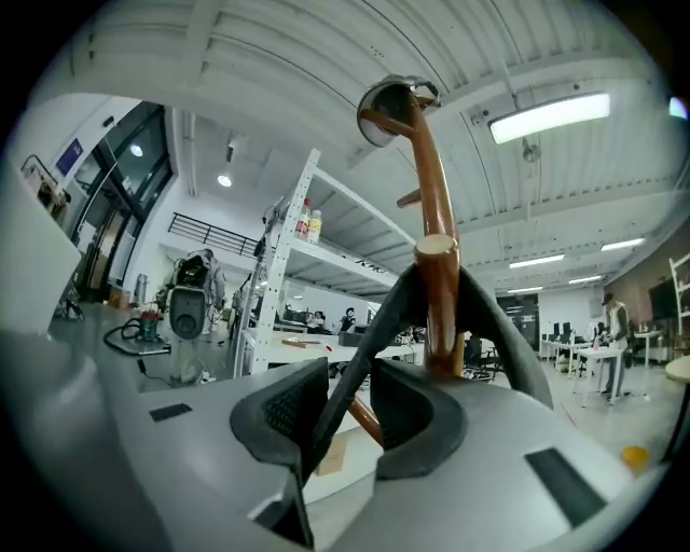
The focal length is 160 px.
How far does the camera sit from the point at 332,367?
144.4cm

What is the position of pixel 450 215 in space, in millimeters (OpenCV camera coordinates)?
(97, -61, 135)

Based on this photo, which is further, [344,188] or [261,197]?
[261,197]

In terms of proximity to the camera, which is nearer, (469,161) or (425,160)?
(425,160)

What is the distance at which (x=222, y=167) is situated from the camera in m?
3.465

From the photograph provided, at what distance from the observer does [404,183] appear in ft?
6.156

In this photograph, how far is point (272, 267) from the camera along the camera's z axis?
544mm

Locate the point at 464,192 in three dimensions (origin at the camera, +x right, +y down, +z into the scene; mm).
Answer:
(1562, -1166, 1771)

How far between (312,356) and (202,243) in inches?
260.51

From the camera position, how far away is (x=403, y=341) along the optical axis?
3.766 feet

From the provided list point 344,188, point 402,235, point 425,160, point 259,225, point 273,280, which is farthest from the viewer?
point 259,225

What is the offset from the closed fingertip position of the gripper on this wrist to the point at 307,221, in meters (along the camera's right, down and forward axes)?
(-0.171, -0.302, 0.569)

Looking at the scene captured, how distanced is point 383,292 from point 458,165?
5.642 ft

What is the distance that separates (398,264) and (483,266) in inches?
134.54

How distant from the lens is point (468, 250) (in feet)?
10.197

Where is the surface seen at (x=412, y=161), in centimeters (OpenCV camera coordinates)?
(72.3, -133.3, 153.6)

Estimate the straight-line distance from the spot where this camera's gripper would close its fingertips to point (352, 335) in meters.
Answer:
0.795

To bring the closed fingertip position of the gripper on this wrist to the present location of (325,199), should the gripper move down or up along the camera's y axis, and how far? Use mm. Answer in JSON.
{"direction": "up", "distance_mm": 544}

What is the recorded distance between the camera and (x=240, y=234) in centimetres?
517.2

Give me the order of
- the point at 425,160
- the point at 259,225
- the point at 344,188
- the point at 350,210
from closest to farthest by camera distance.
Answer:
the point at 425,160, the point at 344,188, the point at 350,210, the point at 259,225

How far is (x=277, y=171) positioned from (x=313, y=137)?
302.0cm

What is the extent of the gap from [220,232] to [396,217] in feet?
19.739

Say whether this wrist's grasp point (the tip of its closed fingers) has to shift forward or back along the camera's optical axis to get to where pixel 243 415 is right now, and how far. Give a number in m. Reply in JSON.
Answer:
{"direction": "back", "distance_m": 0.063}

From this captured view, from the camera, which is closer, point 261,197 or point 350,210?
point 350,210

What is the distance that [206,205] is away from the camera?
453.5 centimetres

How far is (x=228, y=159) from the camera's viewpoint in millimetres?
3204

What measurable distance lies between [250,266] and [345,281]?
554.0cm
